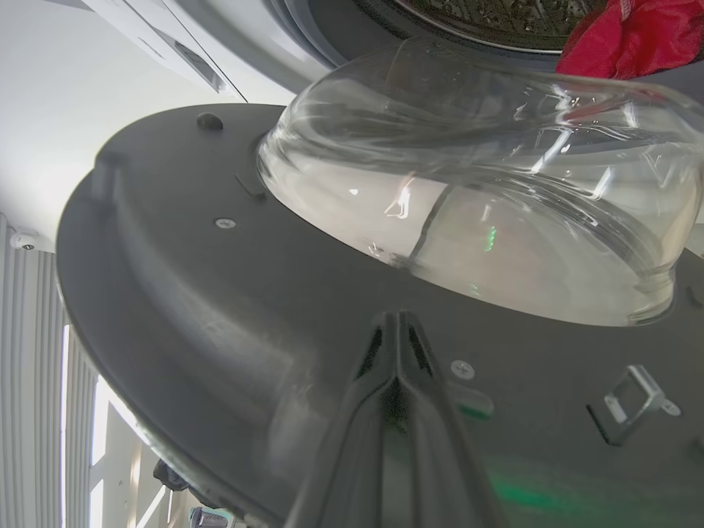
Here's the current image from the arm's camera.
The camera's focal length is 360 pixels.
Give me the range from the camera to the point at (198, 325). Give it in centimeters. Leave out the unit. 10.7
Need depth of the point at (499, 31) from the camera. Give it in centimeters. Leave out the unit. 32.6
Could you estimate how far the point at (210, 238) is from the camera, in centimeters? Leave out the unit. 12.5
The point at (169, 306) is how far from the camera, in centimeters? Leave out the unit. 11.1
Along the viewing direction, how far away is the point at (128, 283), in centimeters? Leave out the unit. 11.6
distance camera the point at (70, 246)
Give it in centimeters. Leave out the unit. 12.0
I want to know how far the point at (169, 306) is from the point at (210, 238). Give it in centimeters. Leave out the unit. 2.6
